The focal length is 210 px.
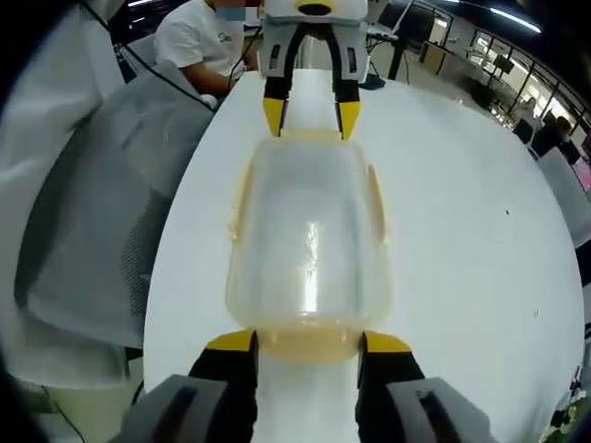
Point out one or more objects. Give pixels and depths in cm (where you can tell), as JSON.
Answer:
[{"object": "container", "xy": [306, 234], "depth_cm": 19.1}, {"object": "white shirt", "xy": [201, 35]}]

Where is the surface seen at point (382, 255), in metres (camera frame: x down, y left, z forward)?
(0.039, -0.099, 0.222)

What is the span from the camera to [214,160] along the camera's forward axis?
301mm

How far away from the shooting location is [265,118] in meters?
0.36

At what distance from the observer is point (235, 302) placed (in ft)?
0.60

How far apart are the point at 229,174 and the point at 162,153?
0.13 metres

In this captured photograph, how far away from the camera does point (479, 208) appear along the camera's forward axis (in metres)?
0.26

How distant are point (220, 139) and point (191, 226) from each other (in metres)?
0.17

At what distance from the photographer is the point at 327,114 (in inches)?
14.44

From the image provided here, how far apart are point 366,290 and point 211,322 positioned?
164 millimetres

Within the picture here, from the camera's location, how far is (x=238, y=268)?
0.21 metres

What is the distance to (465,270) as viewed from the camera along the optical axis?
209 millimetres

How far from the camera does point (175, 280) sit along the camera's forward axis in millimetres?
207

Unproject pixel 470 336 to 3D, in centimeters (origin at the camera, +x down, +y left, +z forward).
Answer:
(14.3, -21.7, 16.4)

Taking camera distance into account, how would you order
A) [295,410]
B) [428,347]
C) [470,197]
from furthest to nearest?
1. [470,197]
2. [428,347]
3. [295,410]

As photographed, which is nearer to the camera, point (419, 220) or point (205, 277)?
point (205, 277)

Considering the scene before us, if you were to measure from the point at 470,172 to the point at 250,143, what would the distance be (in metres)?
0.43

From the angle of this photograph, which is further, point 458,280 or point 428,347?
point 458,280
